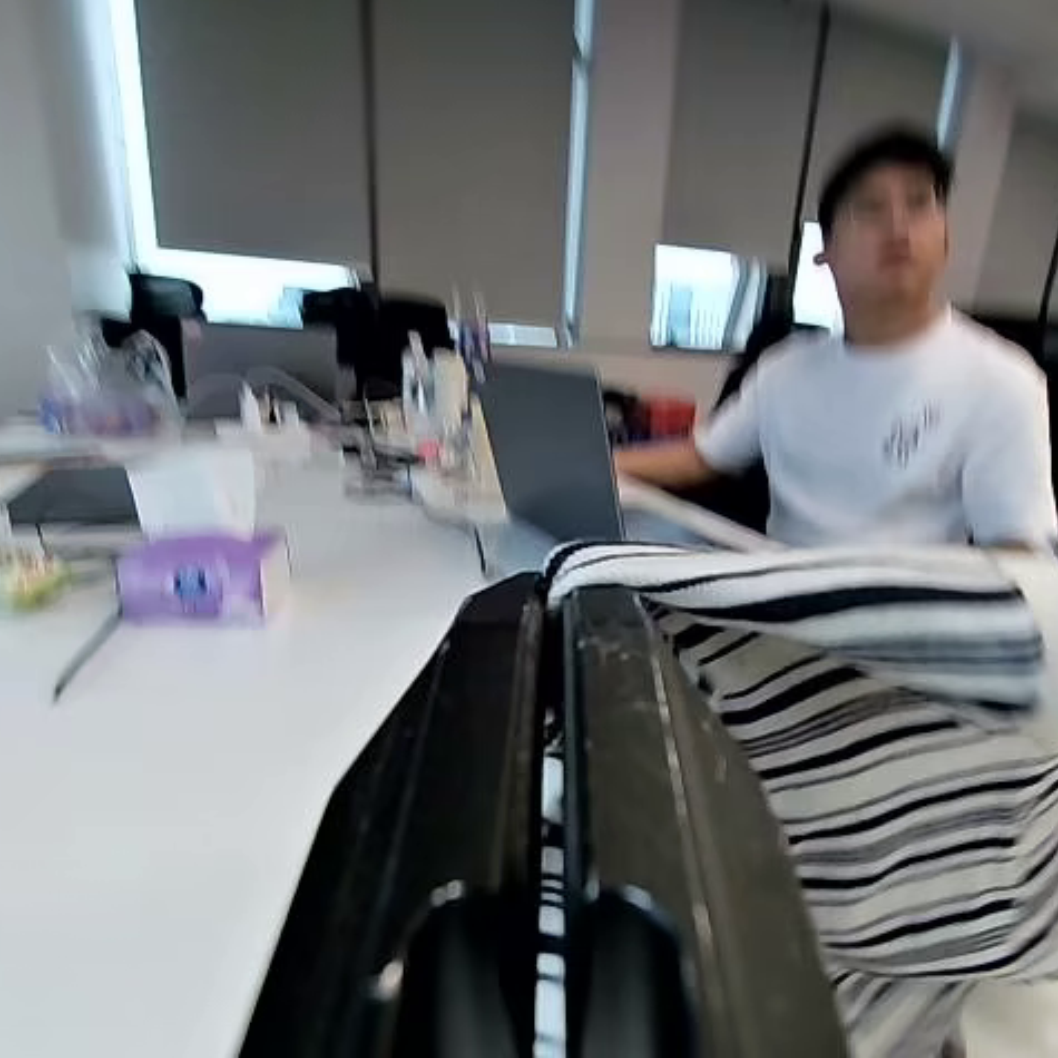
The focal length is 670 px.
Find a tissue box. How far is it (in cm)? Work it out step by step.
Pixel: (192, 578)
Opposite edges: (202, 535), (202, 620)
Size in the image = 620 - 535 = 85 px
Physical size ≈ 7.9 cm
Depth = focal length · physical size / size in the image = 670 · 7.9 / 85 = 62.3 cm
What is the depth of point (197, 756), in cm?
44.1
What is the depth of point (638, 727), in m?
0.063
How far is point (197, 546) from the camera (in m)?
0.627
